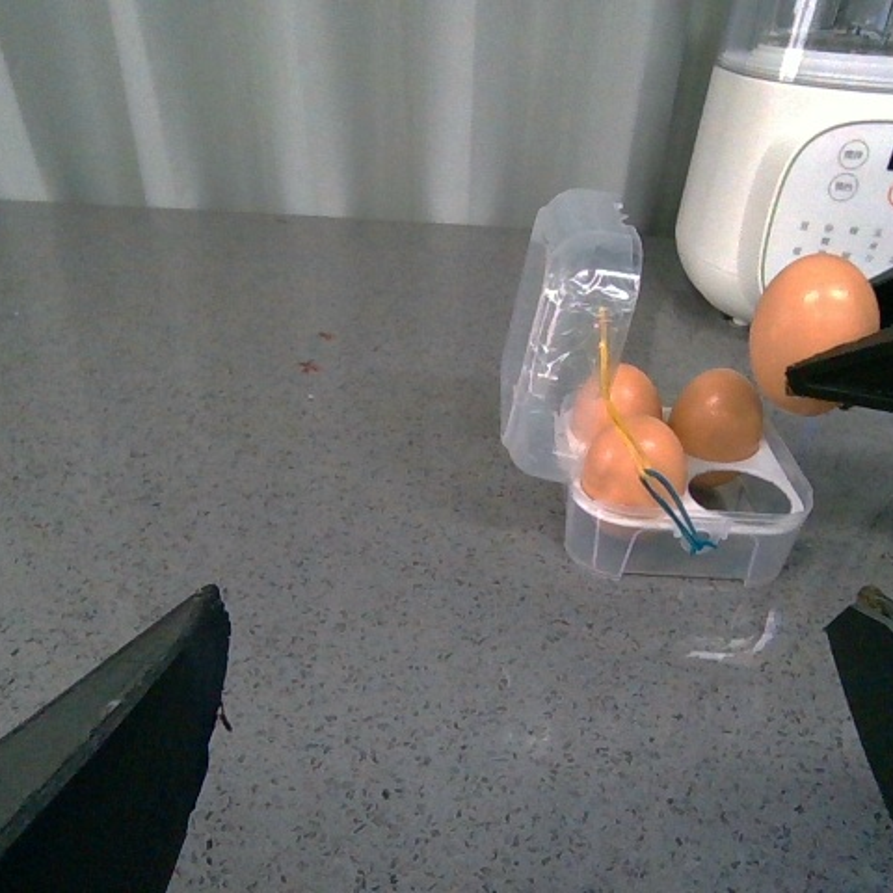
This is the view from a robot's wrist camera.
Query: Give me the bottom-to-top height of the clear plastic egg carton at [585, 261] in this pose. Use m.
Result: 0.140
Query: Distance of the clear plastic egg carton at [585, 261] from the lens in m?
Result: 0.247
